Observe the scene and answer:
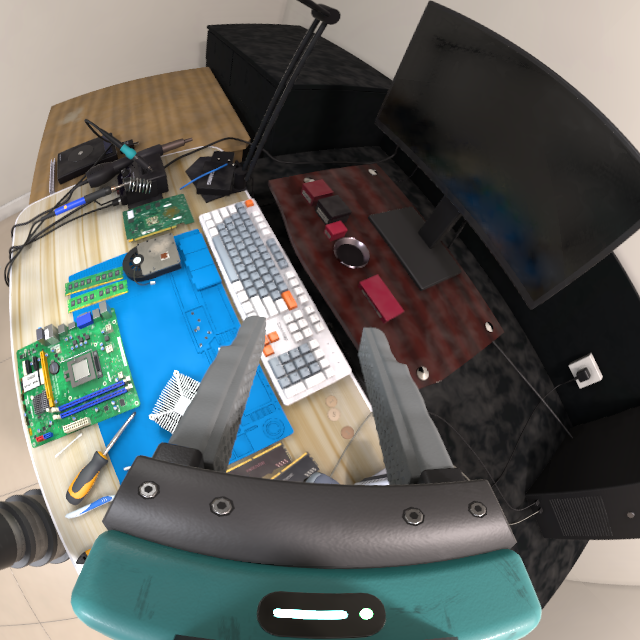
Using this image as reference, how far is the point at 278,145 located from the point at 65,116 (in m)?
0.888

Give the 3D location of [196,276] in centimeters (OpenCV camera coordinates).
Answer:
(-22.9, -8.1, 54.6)

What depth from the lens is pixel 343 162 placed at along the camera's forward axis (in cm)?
96.4

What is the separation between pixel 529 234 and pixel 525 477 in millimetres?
637

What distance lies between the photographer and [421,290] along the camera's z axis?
59.3 cm

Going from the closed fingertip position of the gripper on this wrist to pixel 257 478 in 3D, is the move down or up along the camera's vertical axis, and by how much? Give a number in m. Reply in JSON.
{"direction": "down", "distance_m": 0.024}

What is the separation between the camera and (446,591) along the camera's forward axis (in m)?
0.035

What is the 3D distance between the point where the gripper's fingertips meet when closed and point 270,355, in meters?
0.360

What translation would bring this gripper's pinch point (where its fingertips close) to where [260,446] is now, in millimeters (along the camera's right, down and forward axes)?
(-89, 189, 288)

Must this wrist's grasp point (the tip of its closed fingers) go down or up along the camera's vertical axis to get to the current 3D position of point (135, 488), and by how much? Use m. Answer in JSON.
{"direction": "down", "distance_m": 0.024}

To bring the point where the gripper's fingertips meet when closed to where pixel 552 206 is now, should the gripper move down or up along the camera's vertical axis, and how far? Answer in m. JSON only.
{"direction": "up", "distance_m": 0.174}

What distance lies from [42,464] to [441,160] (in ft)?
2.897

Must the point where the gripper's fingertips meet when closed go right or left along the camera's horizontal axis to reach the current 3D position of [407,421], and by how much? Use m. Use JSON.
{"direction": "right", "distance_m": 0.032}

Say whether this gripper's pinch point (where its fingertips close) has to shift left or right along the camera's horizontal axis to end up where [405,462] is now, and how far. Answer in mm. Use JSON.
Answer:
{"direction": "right", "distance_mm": 28}

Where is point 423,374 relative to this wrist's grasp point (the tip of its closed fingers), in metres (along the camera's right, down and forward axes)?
(0.181, 0.085, 0.345)

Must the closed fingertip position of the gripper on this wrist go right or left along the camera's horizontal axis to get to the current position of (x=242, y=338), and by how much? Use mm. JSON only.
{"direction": "left", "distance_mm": 31}

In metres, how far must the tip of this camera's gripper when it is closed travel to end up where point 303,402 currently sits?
0.367

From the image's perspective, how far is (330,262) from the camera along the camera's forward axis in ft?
1.883

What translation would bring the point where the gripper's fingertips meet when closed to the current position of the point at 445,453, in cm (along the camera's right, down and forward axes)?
(4.1, 3.1, -8.6)

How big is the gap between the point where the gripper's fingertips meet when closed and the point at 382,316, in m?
0.385
